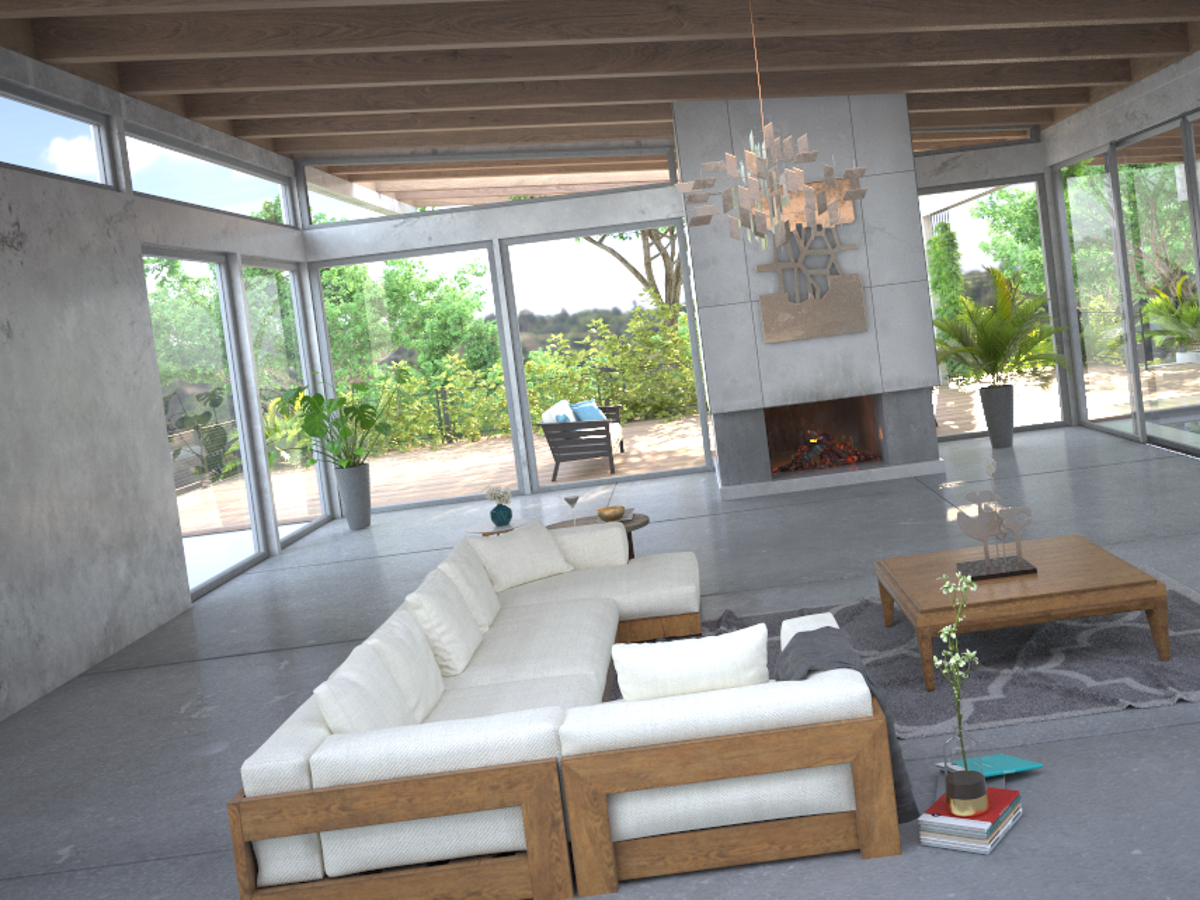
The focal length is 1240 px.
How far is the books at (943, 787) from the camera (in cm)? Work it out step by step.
Edges: (934, 790), (1003, 777)
True span ~ 23.4 cm
Apparent span = sqrt((1003 - 934)**2 + (790 - 777)**2) = 70 px
Depth = focal length * true span / apparent span = 1240 * 23.4 / 70 = 414.5 cm
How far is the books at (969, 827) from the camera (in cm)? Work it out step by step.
Edges: (920, 831), (1019, 816)
True span ~ 31.0 cm
Apparent span = sqrt((1019 - 920)**2 + (831 - 816)**2) = 100 px
Depth = focal length * true span / apparent span = 1240 * 31.0 / 100 = 384.4 cm
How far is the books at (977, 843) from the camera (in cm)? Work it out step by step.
Edges: (919, 838), (1022, 814)
True span ~ 32.5 cm
Apparent span = sqrt((1022 - 919)**2 + (838 - 814)**2) = 106 px
Depth = focal length * true span / apparent span = 1240 * 32.5 / 106 = 380.2 cm
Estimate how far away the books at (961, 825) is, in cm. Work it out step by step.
Edges: (919, 824), (1020, 805)
True span ~ 31.5 cm
Apparent span = sqrt((1020 - 919)**2 + (824 - 805)**2) = 103 px
Depth = focal length * true span / apparent span = 1240 * 31.5 / 103 = 379.2 cm
